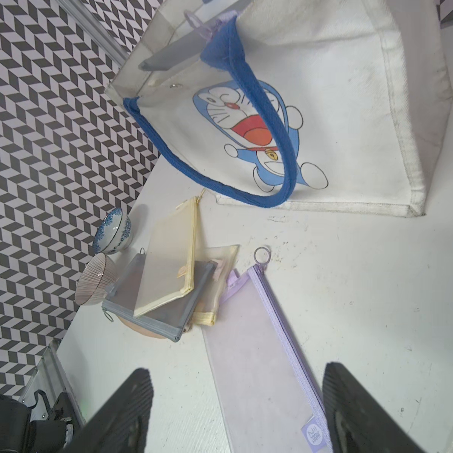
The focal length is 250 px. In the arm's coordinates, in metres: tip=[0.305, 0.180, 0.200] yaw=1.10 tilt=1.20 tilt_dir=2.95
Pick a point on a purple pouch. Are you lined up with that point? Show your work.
Purple pouch: at (256, 353)
Where the gripper would land if it went straight down: (355, 417)
Error right in the image ≈ -0.092 m
Error up in the image ≈ 0.061 m
Image right, in the arm's axes = (cos(yaw), sin(yaw)) = (cos(1.10), sin(1.10)) = (0.454, 0.891)
Image up, in the arm's axes = (-sin(yaw), cos(yaw)) = (-0.891, 0.454)
Move = error right × image right + error up × image up = -0.092 × (0.454, 0.891) + 0.061 × (-0.891, 0.454) = (-0.096, -0.054) m
Goal = tip + move = (0.305, 0.180) + (-0.096, -0.054) = (0.209, 0.126) m
Distance to move = √((-0.096)² + (-0.054)²) = 0.110 m
Lined up (within 0.02 m)? 0.110 ≥ 0.02, so no
